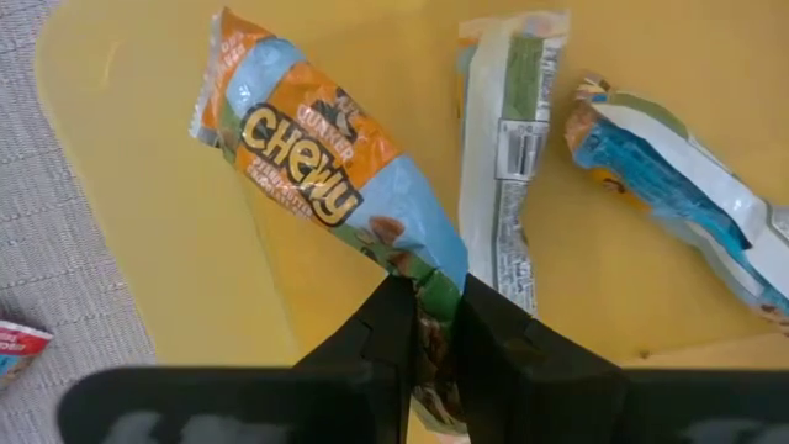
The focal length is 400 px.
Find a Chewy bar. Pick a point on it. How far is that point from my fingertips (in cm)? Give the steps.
Where the fingertips would meet: at (433, 291), depth ≈ 10.9 cm
Chewy bar: at (634, 146), depth ≈ 12.4 cm
Ahead = object depth − fingertip depth = 12.4 − 10.9 = 1.5 cm
Right of the fingertips ≈ 6.5 cm
Down from the fingertips ≈ -4.3 cm
Total distance = √(ahead² + right² + down²) = √(1.5² + 6.5² + (-4.3)²) = 7.9 cm
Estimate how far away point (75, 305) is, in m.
0.182
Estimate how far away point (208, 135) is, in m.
0.092
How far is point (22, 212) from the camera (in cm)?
17.5
